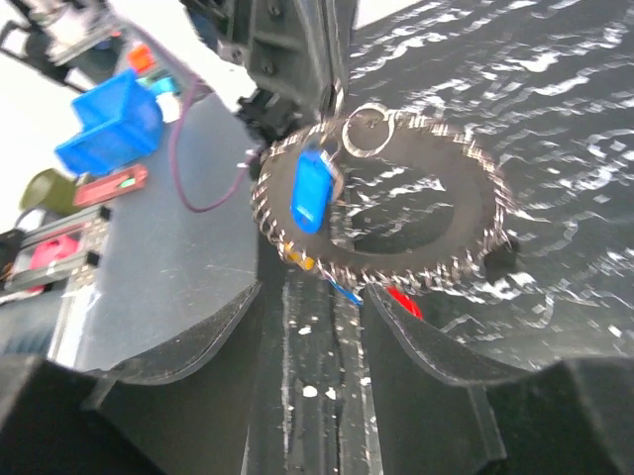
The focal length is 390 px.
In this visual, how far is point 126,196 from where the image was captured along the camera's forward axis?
0.832 metres

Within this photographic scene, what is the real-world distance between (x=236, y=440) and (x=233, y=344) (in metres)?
0.027

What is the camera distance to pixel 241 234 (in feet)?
2.072

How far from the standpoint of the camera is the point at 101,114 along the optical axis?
35.79 inches

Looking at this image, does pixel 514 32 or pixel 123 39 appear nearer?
pixel 514 32

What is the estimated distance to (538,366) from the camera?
1.241 ft

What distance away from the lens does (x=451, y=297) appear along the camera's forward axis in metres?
0.443

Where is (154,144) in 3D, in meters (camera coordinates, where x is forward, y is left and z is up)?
(0.844, 0.357, 0.211)

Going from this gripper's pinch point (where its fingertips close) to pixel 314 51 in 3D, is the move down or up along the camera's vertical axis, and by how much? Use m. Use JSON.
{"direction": "up", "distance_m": 0.106}

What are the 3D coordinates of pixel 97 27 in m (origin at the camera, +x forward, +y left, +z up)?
(1.194, 0.684, 0.667)

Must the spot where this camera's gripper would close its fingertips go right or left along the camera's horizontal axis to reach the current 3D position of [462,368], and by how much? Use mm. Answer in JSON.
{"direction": "right", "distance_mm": 27}

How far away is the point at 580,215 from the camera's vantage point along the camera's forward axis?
0.418 m

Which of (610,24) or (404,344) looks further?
(610,24)

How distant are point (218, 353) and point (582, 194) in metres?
0.471

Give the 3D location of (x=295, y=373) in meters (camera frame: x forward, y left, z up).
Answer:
(0.490, 0.028, -0.167)

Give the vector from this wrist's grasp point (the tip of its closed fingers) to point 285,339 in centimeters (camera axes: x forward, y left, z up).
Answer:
(36.4, 4.0, -11.0)

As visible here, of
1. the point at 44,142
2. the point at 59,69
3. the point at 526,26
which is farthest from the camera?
the point at 44,142

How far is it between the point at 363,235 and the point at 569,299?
24.7 cm

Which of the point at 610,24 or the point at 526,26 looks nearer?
the point at 610,24

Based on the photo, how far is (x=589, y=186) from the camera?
42.5cm

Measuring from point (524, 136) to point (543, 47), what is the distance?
0.146 metres

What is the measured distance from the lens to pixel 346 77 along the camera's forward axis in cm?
19.1

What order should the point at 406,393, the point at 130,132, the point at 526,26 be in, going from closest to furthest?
the point at 406,393 → the point at 526,26 → the point at 130,132

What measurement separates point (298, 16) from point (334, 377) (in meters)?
0.396

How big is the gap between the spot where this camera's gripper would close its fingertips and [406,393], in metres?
0.072

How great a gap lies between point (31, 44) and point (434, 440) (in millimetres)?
1924

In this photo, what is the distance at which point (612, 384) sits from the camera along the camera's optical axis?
3.2 centimetres
